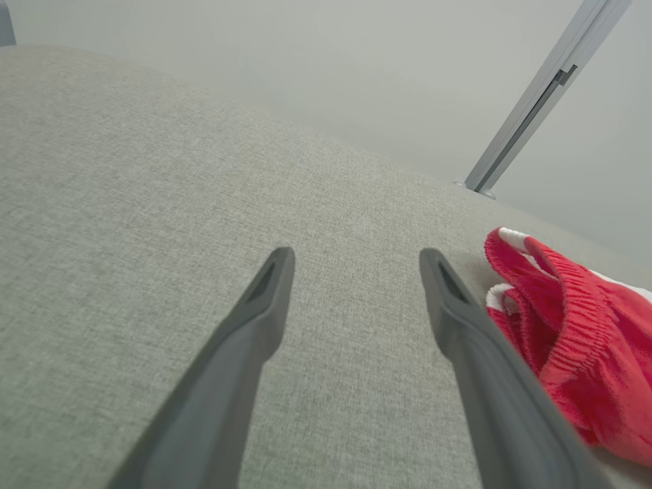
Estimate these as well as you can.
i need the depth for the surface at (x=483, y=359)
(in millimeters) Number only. 66
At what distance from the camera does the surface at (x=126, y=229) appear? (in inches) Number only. 7.3
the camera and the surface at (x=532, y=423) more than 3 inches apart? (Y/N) N
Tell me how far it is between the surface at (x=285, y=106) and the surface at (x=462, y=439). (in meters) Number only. 0.619
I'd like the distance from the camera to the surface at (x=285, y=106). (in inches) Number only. 25.1
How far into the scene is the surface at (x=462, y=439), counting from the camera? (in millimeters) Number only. 148
